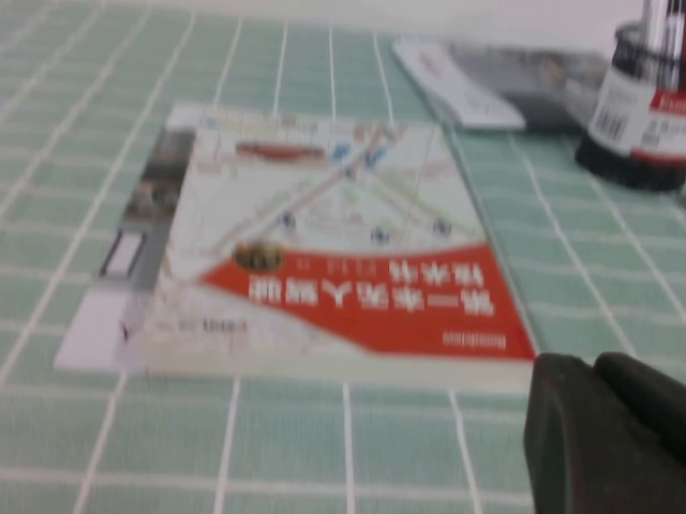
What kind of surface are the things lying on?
A green surface with white grid lines
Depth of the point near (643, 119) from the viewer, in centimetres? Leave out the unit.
46
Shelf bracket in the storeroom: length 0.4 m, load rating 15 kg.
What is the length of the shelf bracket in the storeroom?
0.4 m
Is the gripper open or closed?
Can't tell; only a dark part shows at the lower right edge
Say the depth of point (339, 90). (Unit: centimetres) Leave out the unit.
61
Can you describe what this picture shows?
A book or booklet with a white and red cover lies on a gridded green surface, with other printed items and a dark object with a red and white label near it.
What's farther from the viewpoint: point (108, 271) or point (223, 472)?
point (108, 271)
